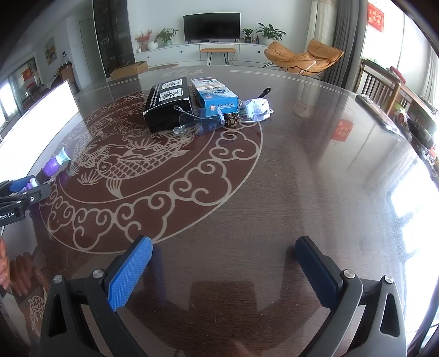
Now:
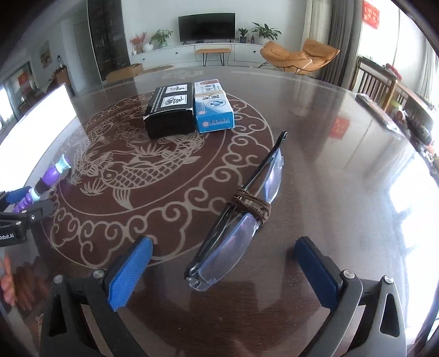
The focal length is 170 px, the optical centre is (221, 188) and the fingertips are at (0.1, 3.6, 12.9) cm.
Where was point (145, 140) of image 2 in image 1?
[140, 135]
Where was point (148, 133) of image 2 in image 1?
[148, 126]
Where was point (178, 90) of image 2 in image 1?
[174, 85]
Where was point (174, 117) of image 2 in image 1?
[168, 112]
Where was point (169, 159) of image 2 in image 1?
[160, 152]
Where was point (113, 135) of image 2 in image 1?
[111, 130]
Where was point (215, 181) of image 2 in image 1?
[200, 173]
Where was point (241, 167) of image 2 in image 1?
[227, 160]
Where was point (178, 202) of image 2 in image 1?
[163, 192]
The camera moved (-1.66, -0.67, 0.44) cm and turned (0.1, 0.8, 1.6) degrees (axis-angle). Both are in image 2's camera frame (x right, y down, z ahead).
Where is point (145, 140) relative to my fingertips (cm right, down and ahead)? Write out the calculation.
In image 1: (140, 135)
Lens distortion: too large to triangulate
Depth ≈ 19.4 cm
Right of the camera ≈ -9.7 cm
Down from the camera ≈ -6.0 cm
Offset = (right, down, depth) - fingertips = (-9.7, -6.0, 19.4) - (0.1, 3.6, 12.9) = (-9.8, -9.6, 6.5) cm
Between the fingers? no
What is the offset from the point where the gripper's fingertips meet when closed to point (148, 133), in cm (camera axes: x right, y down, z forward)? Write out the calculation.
In image 1: (148, 126)
Lens distortion: too large to triangulate
Depth ≈ 18.9 cm
Right of the camera ≈ -9.0 cm
Down from the camera ≈ -6.8 cm
Offset = (right, down, depth) - fingertips = (-9.0, -6.8, 18.9) - (0.1, 3.6, 12.9) = (-9.1, -10.4, 6.0) cm
Between the fingers? no
